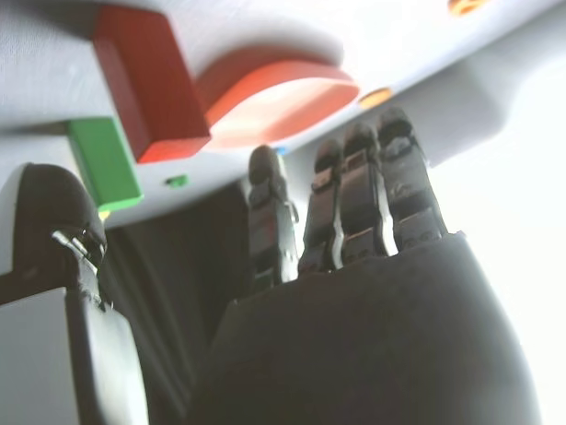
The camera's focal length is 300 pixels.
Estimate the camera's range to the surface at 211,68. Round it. 8 in
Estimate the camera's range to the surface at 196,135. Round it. 5 in
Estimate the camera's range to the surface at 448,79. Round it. 15 in
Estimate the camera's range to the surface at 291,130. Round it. 13 in
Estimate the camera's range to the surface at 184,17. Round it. 6 in
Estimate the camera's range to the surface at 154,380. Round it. 27 in
